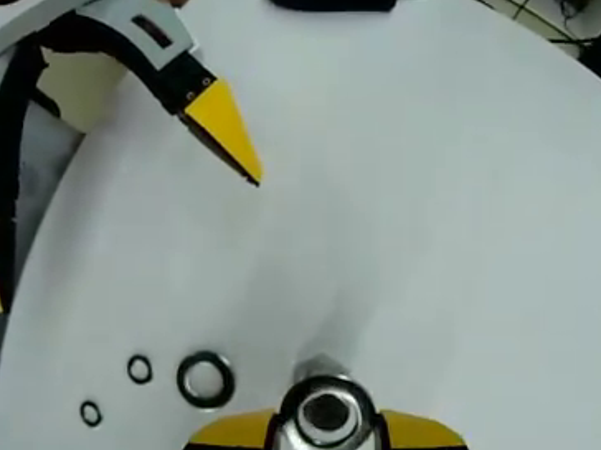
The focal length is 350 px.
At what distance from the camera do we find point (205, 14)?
0.25m

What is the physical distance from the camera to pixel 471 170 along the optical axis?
215mm

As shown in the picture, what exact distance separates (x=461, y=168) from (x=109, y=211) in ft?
0.77

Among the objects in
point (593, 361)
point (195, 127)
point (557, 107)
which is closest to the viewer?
point (195, 127)

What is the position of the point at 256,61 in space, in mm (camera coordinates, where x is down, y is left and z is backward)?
(-121, 32, -237)

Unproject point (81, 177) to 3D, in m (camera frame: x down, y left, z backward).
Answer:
(-0.038, 0.157, -0.215)

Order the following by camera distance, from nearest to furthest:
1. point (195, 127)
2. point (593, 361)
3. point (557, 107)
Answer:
1. point (195, 127)
2. point (593, 361)
3. point (557, 107)

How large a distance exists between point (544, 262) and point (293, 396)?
0.19 m

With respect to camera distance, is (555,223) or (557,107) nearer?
(555,223)

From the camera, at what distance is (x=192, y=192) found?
0.693 ft

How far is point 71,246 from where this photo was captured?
203 millimetres

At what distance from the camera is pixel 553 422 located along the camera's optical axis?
0.17 meters

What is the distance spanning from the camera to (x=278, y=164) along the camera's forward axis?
0.21m

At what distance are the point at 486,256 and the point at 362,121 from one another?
11.9 centimetres

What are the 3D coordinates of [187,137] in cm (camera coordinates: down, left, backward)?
(-5.9, 7.5, -22.1)

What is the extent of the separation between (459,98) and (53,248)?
31.3 centimetres

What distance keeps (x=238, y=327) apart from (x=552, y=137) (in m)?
0.28

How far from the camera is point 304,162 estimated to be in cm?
21.6

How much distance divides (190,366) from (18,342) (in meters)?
0.14

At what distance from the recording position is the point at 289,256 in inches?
7.90

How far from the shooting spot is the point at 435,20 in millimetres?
253

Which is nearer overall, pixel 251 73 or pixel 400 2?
pixel 251 73
